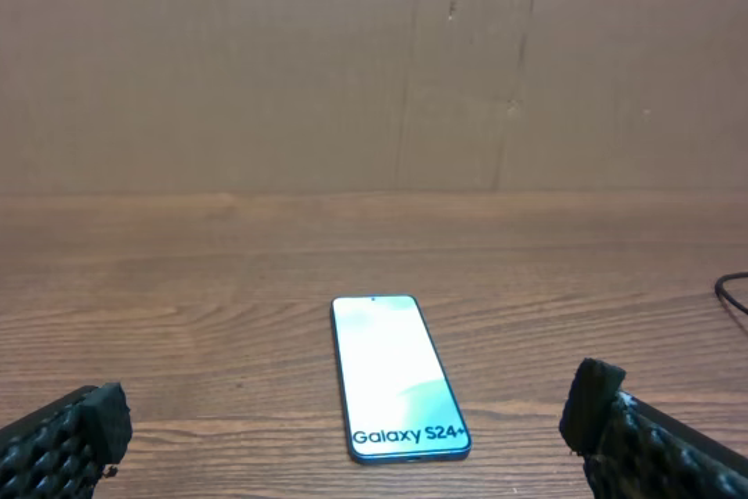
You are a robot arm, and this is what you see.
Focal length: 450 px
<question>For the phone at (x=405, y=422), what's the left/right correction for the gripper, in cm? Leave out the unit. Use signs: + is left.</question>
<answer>-5</answer>
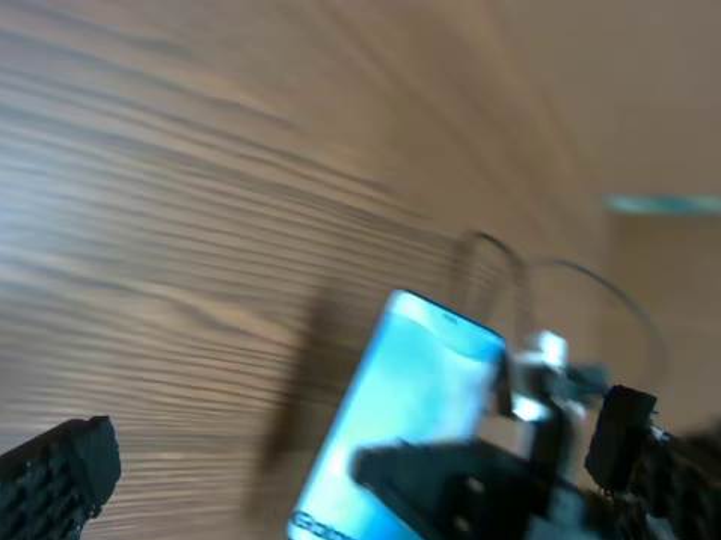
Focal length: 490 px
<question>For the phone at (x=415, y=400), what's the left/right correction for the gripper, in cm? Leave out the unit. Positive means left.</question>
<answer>-5</answer>
